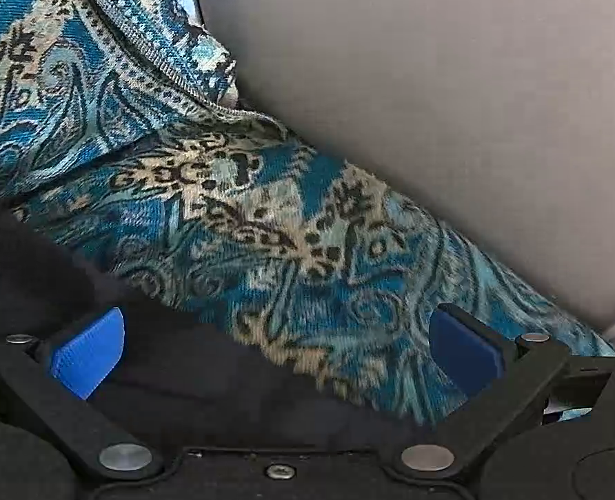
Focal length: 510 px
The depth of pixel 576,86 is 169 millimeters.
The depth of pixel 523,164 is 195 millimeters.
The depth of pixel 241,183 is 231 millimeters.
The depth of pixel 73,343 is 105 millimeters.
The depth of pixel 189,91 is 227 millimeters.
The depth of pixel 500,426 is 71 millimeters.
